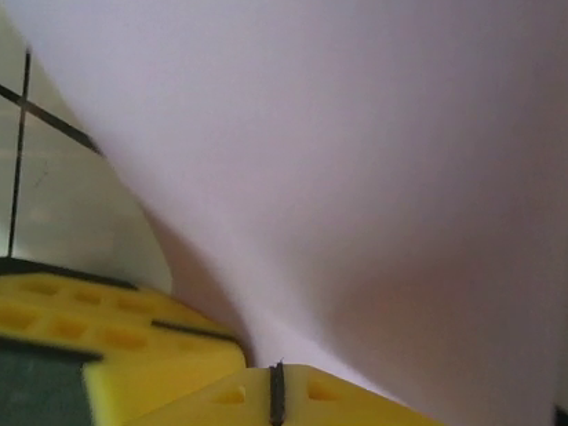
What is the depth value of pixel (218, 252)?
Answer:
~14 centimeters
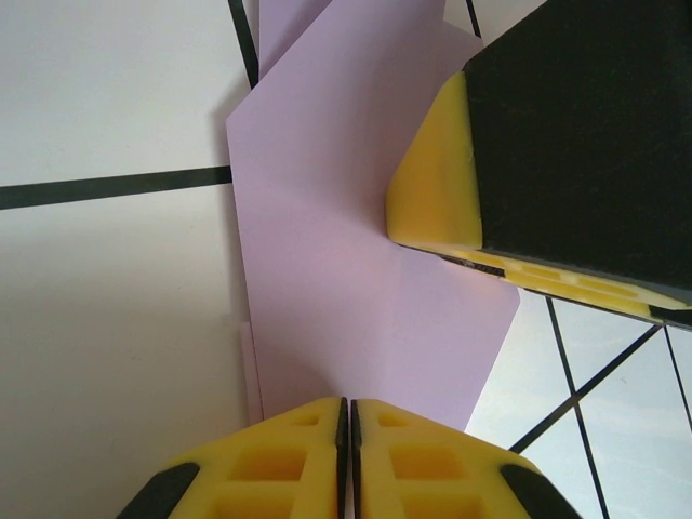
What is the depth value of pixel (346, 182)?
Answer:
~12 centimeters
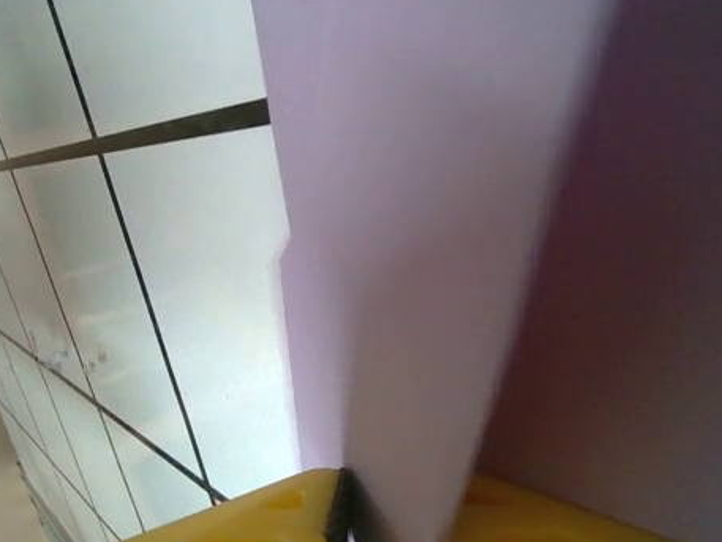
What is the depth value of pixel (495, 321)?
Answer:
~7 centimeters
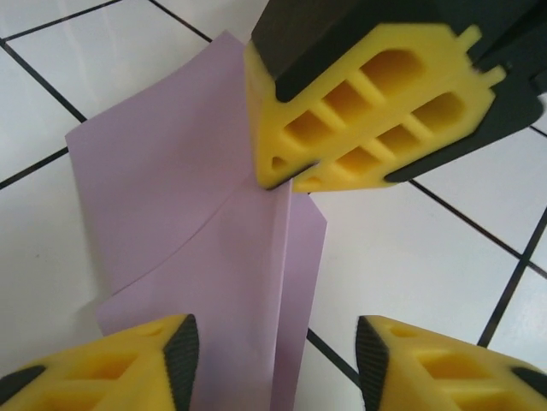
What is the depth value of pixel (455, 330)?
Answer:
~14 centimeters
